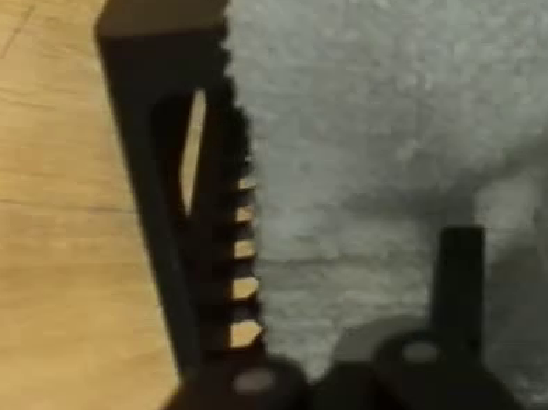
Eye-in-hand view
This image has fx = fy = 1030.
what is distance of the box at (164,53) to the camera
(in mm) Answer: 158
Which is the more faraway one, pixel (73,311) or pixel (485,83)? Answer: pixel (73,311)
Along the viewing direction, how far away is pixel (400,30)? (in mm) Answer: 140
Find the distance between pixel (7,177) and the camera. (in mm) Answer: 317
